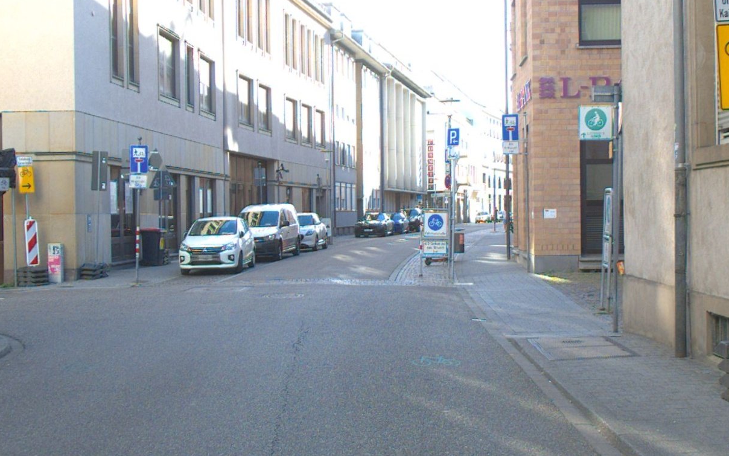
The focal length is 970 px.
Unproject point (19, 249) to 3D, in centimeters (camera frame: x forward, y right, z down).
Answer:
(2393, -848, 50)

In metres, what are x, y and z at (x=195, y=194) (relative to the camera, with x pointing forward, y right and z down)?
(34.89, -6.07, -1.15)

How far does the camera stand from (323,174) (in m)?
56.5

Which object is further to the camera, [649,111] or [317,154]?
[317,154]

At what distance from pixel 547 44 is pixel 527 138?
7.30ft

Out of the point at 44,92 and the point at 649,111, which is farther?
the point at 44,92

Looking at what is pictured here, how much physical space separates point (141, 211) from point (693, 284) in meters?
21.5

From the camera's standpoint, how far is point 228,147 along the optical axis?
3928cm

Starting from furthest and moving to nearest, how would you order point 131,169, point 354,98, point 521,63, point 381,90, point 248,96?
point 381,90, point 354,98, point 248,96, point 521,63, point 131,169

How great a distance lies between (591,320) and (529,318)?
3.01 feet

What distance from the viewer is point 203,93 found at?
36.3m

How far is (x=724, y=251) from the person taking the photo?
8.96m

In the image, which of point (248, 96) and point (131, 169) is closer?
point (131, 169)

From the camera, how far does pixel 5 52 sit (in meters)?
24.0

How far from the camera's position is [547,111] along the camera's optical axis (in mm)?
23642

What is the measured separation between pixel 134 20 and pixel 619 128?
1970 centimetres

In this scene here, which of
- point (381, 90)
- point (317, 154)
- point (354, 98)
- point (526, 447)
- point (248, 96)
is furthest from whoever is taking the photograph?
point (381, 90)

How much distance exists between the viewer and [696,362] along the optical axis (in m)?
9.45

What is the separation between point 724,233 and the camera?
29.5 ft

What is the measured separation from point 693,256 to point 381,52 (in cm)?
6929

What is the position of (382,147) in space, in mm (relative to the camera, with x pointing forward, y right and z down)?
(74927, 1361, -5901)

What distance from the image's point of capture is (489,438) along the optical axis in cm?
676

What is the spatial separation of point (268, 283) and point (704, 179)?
13.8 metres
